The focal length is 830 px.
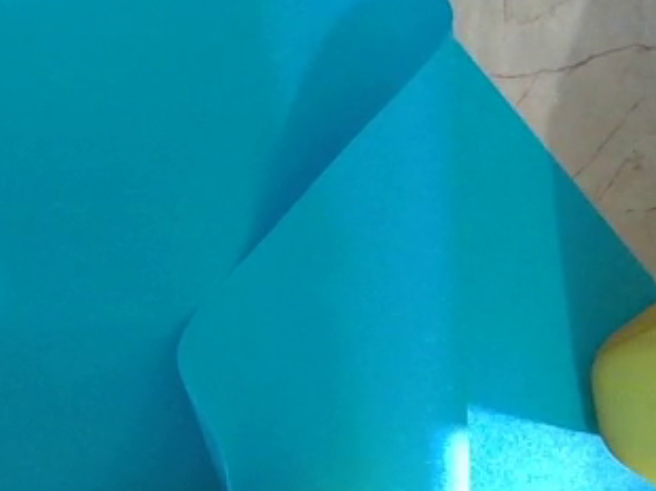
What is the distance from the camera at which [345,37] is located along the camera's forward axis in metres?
0.10

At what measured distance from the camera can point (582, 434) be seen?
12.2 cm

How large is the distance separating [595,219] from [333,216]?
0.142 feet

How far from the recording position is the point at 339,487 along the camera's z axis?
102 millimetres

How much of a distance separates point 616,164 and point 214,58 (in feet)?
0.21

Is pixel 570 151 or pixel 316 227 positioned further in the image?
pixel 570 151

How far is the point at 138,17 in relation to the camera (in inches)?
3.53

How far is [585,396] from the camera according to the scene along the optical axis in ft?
0.40

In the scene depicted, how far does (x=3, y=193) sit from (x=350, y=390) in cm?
4.7

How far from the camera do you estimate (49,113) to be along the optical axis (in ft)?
0.28

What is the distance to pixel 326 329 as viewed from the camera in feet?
0.33

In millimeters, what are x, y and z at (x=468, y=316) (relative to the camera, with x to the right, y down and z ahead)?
(18, 9, 112)

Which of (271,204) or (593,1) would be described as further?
(593,1)

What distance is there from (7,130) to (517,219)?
68 mm

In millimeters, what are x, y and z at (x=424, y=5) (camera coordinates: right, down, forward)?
(12, -31, 109)

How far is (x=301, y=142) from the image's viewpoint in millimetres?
100

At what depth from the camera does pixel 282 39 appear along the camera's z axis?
0.323 ft

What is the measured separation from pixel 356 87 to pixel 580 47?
0.126 ft

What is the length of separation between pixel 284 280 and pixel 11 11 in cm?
4.2

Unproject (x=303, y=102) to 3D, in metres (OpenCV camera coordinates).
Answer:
(-0.003, -0.017, 0.100)

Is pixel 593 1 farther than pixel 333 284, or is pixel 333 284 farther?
pixel 593 1
